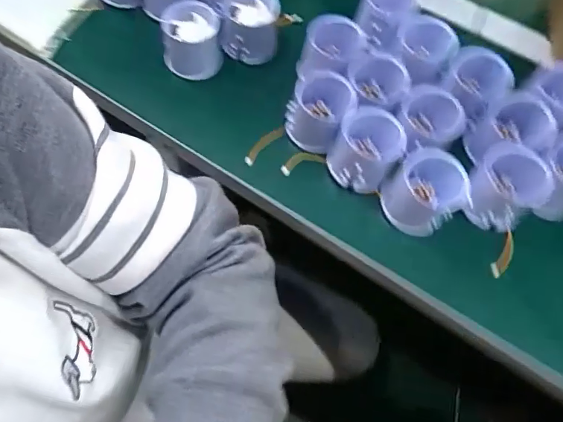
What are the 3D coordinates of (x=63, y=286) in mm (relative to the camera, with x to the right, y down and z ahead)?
(-115, 40, 226)

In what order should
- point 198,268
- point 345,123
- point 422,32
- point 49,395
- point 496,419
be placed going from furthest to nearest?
1. point 496,419
2. point 422,32
3. point 345,123
4. point 198,268
5. point 49,395

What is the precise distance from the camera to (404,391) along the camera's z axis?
92.6cm

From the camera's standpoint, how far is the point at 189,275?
0.25 metres

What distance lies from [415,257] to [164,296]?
0.29 m

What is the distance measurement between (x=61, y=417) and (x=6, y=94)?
0.525 feet

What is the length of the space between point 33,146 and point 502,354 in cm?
38.4

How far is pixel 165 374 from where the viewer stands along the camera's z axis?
0.23 m

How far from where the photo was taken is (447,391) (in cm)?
89.6

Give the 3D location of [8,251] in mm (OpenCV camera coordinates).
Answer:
(-123, 18, 190)

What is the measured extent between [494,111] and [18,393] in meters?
0.42

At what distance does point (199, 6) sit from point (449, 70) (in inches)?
9.69

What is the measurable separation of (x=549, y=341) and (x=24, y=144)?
0.47 m

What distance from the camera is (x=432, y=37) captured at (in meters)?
0.43

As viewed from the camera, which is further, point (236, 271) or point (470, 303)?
point (470, 303)

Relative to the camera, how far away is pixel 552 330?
441mm

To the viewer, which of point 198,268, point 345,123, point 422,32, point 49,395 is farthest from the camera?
point 422,32

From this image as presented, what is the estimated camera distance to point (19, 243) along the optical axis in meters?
0.19

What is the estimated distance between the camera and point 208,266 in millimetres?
257

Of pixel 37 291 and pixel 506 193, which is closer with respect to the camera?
pixel 37 291

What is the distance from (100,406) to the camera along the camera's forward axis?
24.3cm

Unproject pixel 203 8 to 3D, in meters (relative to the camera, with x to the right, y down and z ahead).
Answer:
(-0.078, -0.202, 0.436)

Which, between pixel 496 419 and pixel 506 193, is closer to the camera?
pixel 506 193
